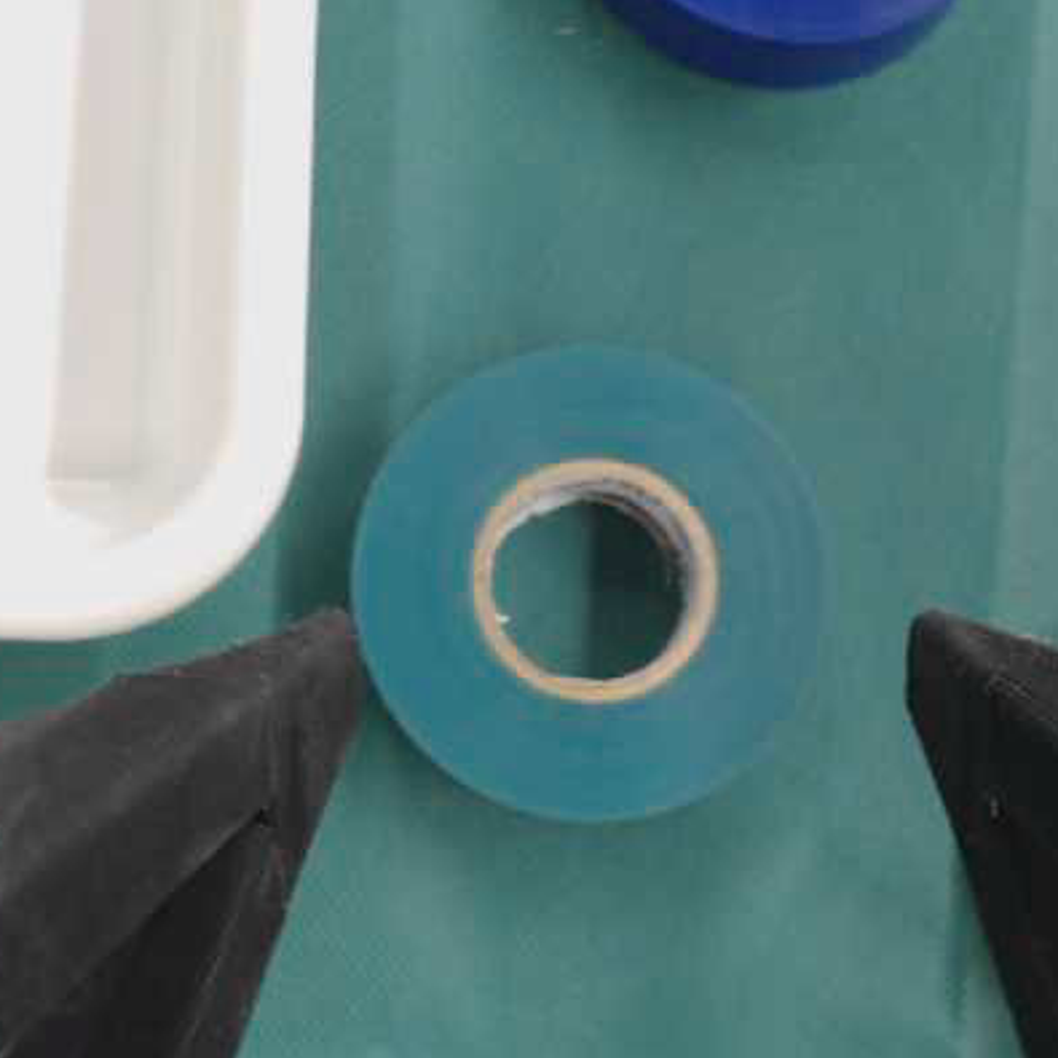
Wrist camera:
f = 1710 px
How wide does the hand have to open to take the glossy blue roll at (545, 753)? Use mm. 71 mm
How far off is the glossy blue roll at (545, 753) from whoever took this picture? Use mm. 253 mm
